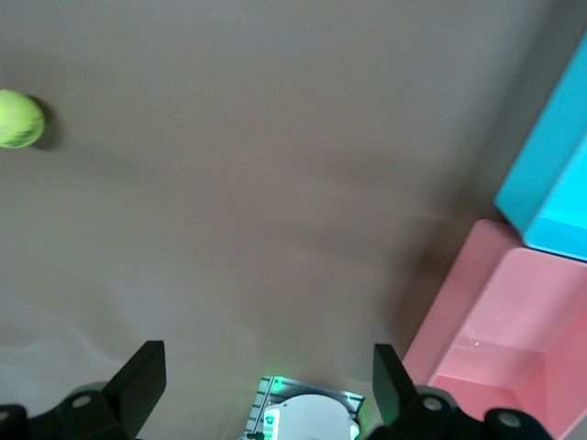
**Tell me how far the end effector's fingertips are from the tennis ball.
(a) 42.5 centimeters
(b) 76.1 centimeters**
a

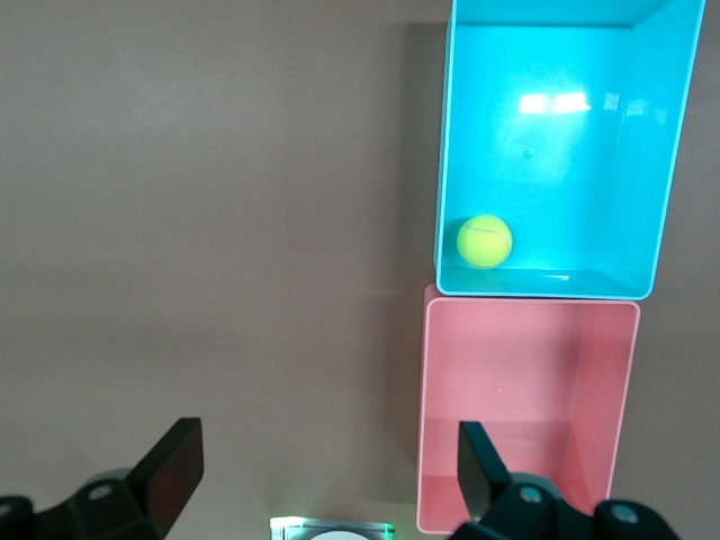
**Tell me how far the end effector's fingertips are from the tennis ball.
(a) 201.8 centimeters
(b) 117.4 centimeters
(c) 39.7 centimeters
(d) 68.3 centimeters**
c

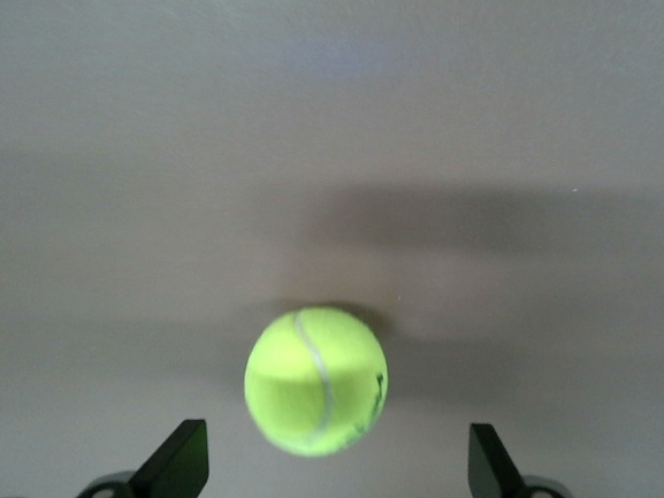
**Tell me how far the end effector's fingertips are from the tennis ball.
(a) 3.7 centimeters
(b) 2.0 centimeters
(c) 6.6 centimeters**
b

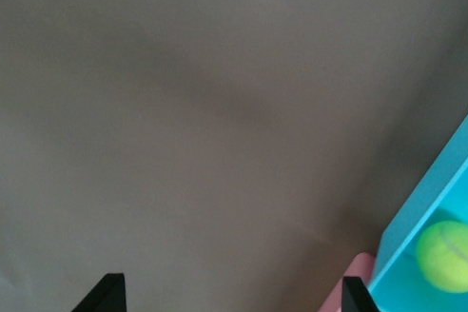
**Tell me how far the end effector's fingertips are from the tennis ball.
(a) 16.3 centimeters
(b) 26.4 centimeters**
b

